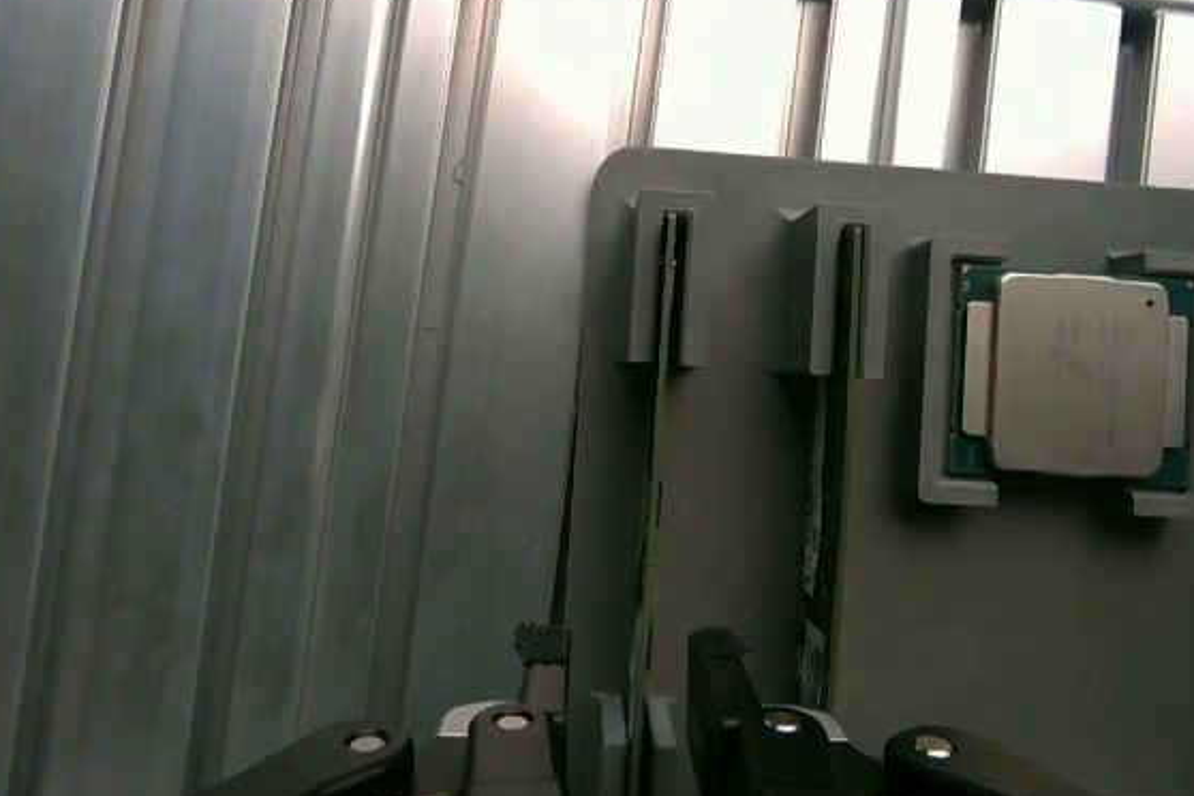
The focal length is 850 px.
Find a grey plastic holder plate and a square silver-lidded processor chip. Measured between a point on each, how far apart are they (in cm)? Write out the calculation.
Grey plastic holder plate: at (1077, 625), depth ≈ 19.0 cm
Square silver-lidded processor chip: at (1077, 392), depth ≈ 17.8 cm
Difference across the image ≈ 5.4 cm
Depth difference = 19.0 − 17.8 = 1.2 cm
Straight-line distance = √(difference across the image² + depth difference²) = √(5.4² + 1.2²) = 5.5 cm
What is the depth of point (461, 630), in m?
0.19
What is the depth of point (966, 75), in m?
0.21
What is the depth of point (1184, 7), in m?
0.20
